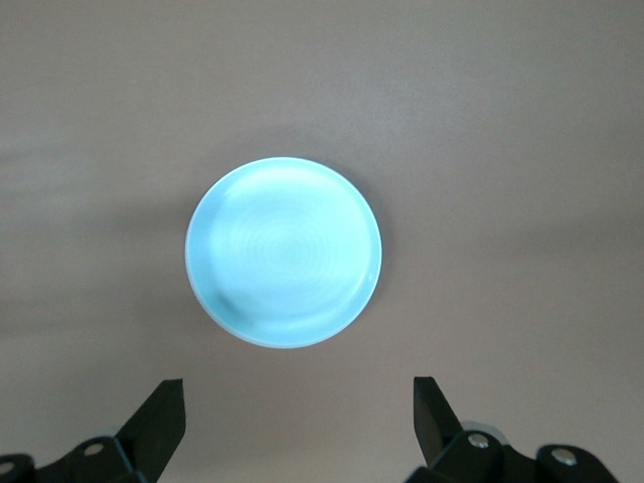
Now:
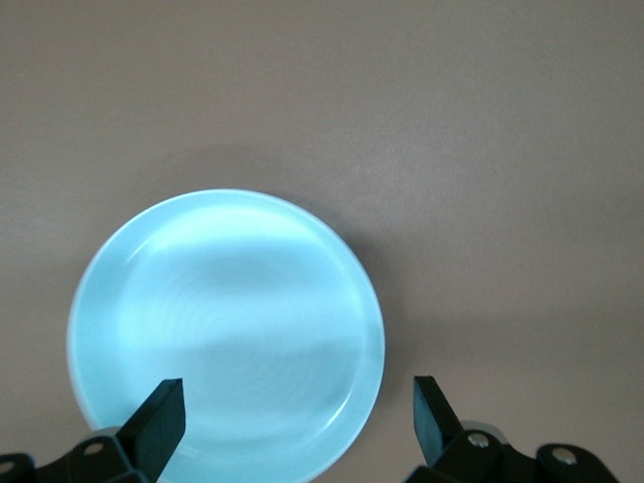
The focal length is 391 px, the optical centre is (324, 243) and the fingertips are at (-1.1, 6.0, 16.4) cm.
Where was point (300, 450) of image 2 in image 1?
[328, 318]
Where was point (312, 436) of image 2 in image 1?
[335, 310]
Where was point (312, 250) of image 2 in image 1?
[336, 195]
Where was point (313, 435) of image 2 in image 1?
[336, 309]
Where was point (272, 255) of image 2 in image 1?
[309, 198]
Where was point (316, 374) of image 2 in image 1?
[338, 273]
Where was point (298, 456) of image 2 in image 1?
[327, 322]
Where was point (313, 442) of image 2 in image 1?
[336, 313]
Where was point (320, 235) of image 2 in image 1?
[341, 185]
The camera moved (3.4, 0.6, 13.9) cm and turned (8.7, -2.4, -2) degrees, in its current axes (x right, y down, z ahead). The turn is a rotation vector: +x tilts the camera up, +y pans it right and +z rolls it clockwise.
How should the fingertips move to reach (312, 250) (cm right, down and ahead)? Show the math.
In image 1: (336, 195)
Lens distortion: small
Corrected for the turn = (336, 195) rotated by (-8.7, 2.4, 2) degrees = (353, 255)
Shift in x = 353 − 312 = 41 px
Pixels from centre = 353 − 324 = 29 px
Depth = (focal length × move right − pixels from centre × move ahead) ÷ shift = (391 × 3.4 − 29 × 13.9) ÷ 41 = (1329.4 − 403.1) ÷ 41 = 926.3 ÷ 41 = 22.6 cm
Right of the camera = (x − centre x) × depth ÷ focal length = (312 − 324) × 22.6 ÷ 391 = -0.7 cm
Down from the camera = (y − centre y) × depth ÷ focal length = (250 − 243) × 22.6 ÷ 391 = 0.4 cm
From the fingertips = (right, down, depth) − fingertips = (-0.7, 0.4, 22.6) − (-1.1, 6.0, 16.4) = (0.4, -5.6, 6.2) cm
Would closing now pinch that exact spot? no
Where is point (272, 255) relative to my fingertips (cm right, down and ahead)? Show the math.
In image 1: (309, 198)
Lens distortion: small
Corrected for the turn = (309, 198) rotated by (-8.7, 2.4, 2) degrees = (326, 257)
Shift in x = 326 − 272 = 54 px
Pixels from centre = 326 − 324 = 2 px
Depth = (focal length × move right − pixels from centre × move ahead) ÷ shift = (391 × 3.4 − 2 × 13.9) ÷ 54 = (1329.4 − 27.8) ÷ 54 = 1301.6 ÷ 54 = 24.1 cm
Right of the camera = (x − centre x) × depth ÷ focal length = (272 − 324) × 24.1 ÷ 391 = -3.2 cm
Down from the camera = (y − centre y) × depth ÷ focal length = (255 − 243) × 24.1 ÷ 391 = 0.7 cm
From the fingertips = (right, down, depth) − fingertips = (-3.2, 0.7, 24.1) − (-1.1, 6.0, 16.4) = (-2.1, -5.3, 7.7) cm
Would closing now pinch that exact spot? no
